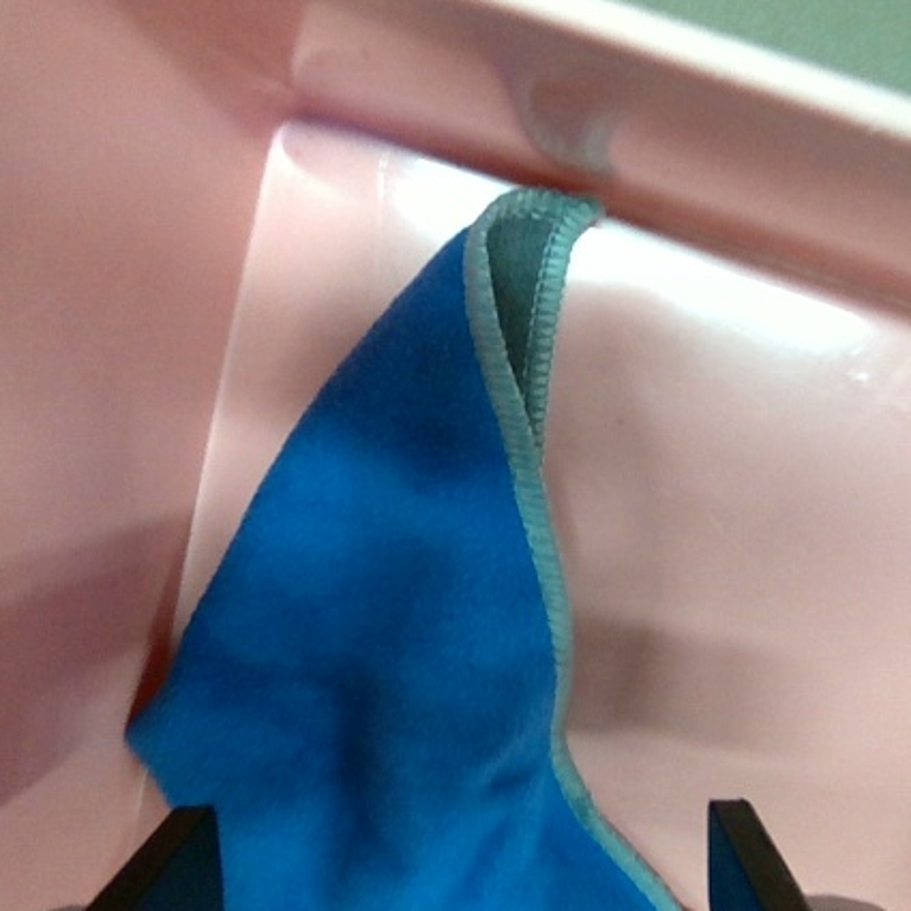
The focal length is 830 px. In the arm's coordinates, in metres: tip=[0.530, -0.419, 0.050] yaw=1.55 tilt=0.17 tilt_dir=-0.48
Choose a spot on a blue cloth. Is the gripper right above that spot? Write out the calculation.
Blue cloth: at (361, 699)
Going straight down, the gripper lands at: (479, 752)
Gap right in the image: about -0.028 m
Gap up in the image: about 0.007 m
Image right, in the arm's axes = (cos(yaw), sin(yaw)) = (cos(1.55), sin(1.55)) = (0.021, 1.000)
Image up, in the arm's axes = (-sin(yaw), cos(yaw)) = (-1.000, 0.021)
Move = gap right * image right + gap up * image up = -0.028 * (0.021, 1.000) + 0.007 * (-1.000, 0.021) = (-0.008, -0.028) m
Target = tip + move = (0.530, -0.419) + (-0.008, -0.028) = (0.522, -0.447) m
Distance to move = sqrt((-0.008)^2 + (-0.028)^2) = 0.029 m
Lined up (within 0.02 m)? 0.029 >= 0.02, so no
